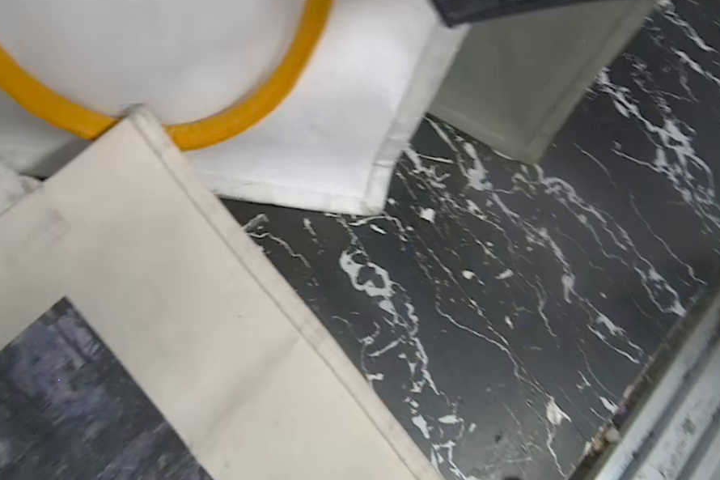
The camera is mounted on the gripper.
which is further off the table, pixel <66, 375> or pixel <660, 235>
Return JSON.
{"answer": "pixel <66, 375>"}
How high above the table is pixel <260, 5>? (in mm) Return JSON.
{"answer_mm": 150}
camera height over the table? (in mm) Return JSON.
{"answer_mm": 357}
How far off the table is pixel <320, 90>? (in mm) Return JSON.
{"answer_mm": 99}
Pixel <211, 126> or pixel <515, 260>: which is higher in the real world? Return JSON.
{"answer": "pixel <211, 126>"}
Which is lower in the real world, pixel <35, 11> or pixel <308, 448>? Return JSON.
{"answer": "pixel <308, 448>"}
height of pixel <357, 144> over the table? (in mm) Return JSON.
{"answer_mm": 57}
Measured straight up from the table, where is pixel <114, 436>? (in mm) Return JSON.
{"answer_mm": 27}
